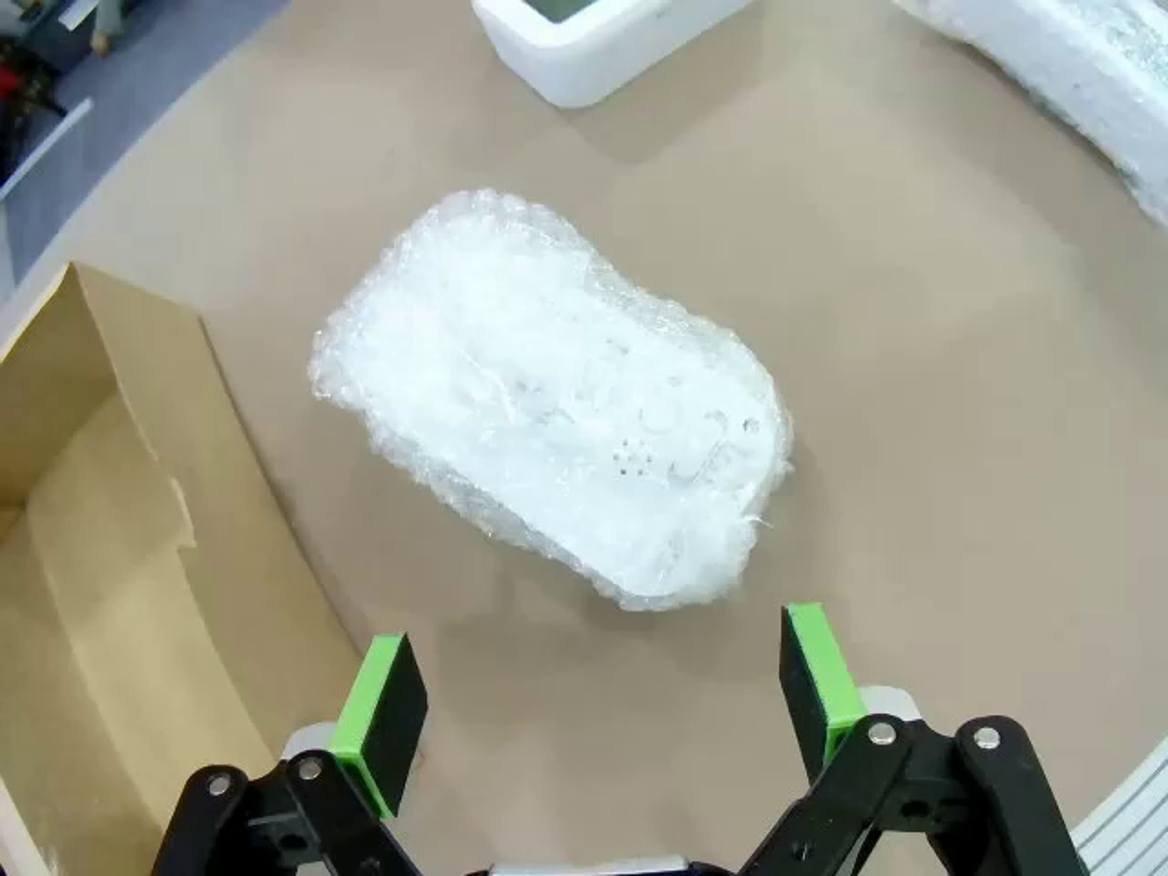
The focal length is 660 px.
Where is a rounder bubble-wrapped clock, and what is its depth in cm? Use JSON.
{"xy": [557, 391], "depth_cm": 19.2}
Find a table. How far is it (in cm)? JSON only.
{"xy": [949, 365], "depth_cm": 23.3}
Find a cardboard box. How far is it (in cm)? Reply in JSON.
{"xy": [110, 550], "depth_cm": 28.4}
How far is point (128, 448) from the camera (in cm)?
28.9
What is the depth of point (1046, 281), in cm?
22.9
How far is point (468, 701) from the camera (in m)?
0.250
